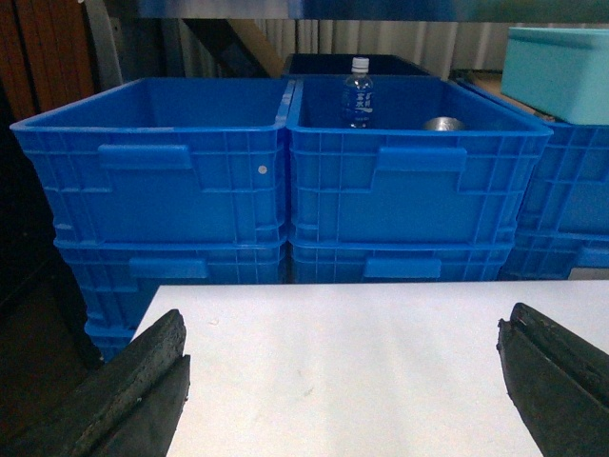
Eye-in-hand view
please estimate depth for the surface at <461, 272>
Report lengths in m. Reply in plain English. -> From the look of it, the surface at <461, 272> is 0.545 metres from the camera.
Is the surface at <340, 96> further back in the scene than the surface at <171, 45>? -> no
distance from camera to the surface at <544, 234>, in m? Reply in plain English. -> Seen from the camera, the surface at <544, 234> lies at a depth of 0.552 metres.
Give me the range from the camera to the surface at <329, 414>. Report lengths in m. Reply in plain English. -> Relative to the camera, the surface at <329, 414> sits at a depth of 0.359 metres.
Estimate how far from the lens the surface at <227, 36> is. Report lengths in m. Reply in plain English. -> The distance between the camera and the surface at <227, 36> comes out to 1.177 metres.
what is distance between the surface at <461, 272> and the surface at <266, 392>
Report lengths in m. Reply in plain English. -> The 3D distance between the surface at <461, 272> and the surface at <266, 392> comes to 0.321 metres.
